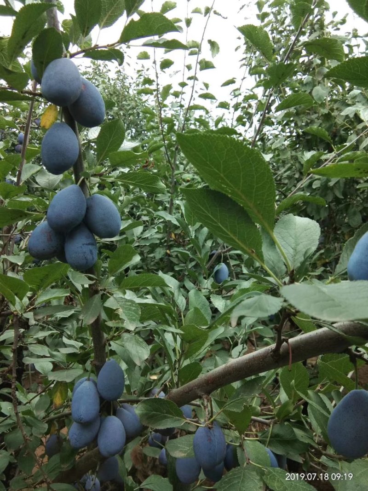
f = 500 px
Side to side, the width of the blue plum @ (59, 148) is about 3.4 centimetres.
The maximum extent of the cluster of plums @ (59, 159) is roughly 19.2 centimetres.
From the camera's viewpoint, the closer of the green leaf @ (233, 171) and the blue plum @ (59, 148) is the green leaf.
